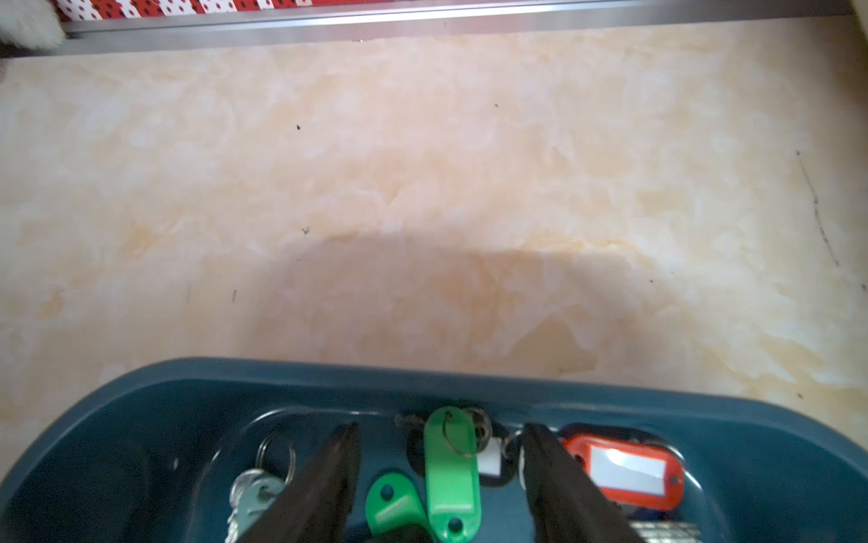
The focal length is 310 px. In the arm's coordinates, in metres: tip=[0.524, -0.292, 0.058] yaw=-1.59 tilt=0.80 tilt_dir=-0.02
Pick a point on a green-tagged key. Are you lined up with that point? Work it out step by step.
Green-tagged key: pixel (450, 436)
Spot straight below the gripper: (438, 423)
Gap right in the picture ≈ 0.005 m
Gap up in the picture ≈ -0.004 m
Picture right, in the arm's axes = (cos(yaw), sin(yaw)) = (cos(-1.59), sin(-1.59)) = (-0.019, -1.000)
Picture up, in the arm's axes = (-sin(yaw), cos(yaw)) = (1.000, -0.019)
Move = gap right × picture right + gap up × picture up = 0.005 × (-0.019, -1.000) + (-0.004) × (1.000, -0.019) = (-0.004, -0.005) m
New position = tip + move = (0.524, -0.292) + (-0.004, -0.005) = (0.520, -0.297) m
Distance to move = √((-0.004)² + (-0.005)²) = 0.006 m
Lined up (within 0.02 m)? 0.006 < 0.02, so yes
